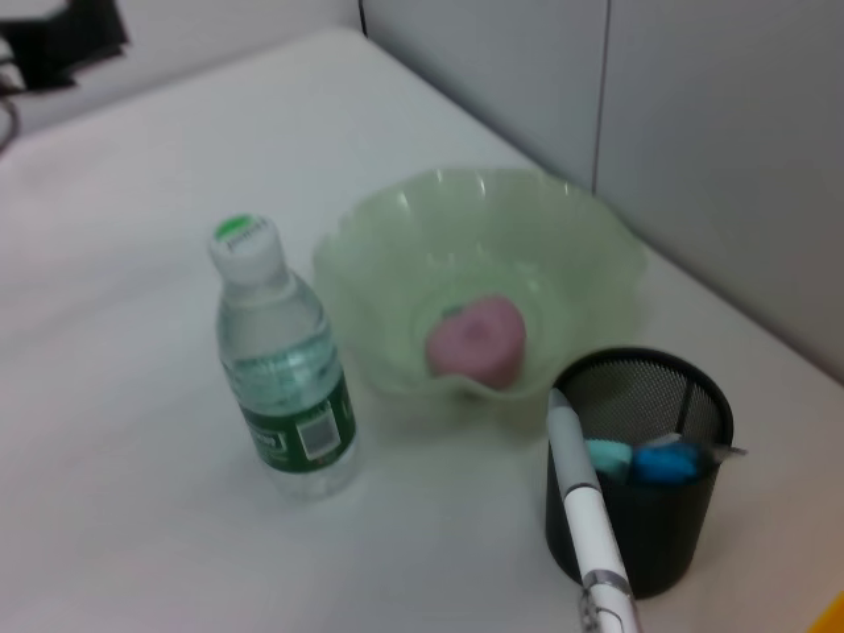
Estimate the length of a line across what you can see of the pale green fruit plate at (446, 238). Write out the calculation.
Actual span ≈ 21.0 cm
Opposite edges: (315, 280), (633, 287)
Span in pixels = √((633 - 315)² + (287 - 280)²) = 318 px
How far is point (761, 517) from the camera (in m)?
0.44
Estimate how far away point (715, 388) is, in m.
0.38
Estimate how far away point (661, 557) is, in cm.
38.5
